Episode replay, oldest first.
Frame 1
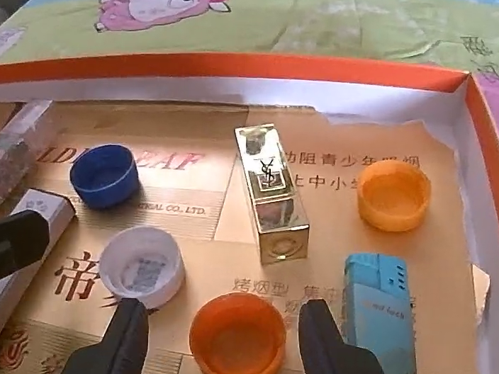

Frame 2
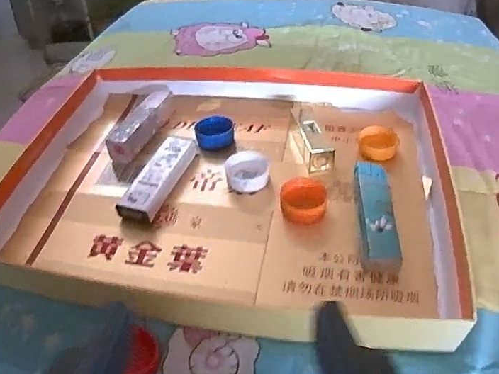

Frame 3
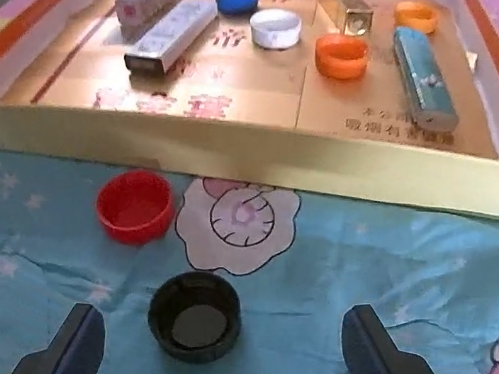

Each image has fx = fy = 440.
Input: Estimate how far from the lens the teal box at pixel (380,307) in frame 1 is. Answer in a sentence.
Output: It's about 13.2 centimetres away.
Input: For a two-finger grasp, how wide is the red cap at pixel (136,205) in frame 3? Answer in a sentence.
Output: I'd say 3.1 centimetres.
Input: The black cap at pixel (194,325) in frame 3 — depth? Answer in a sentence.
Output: I'd estimate 14.1 centimetres.
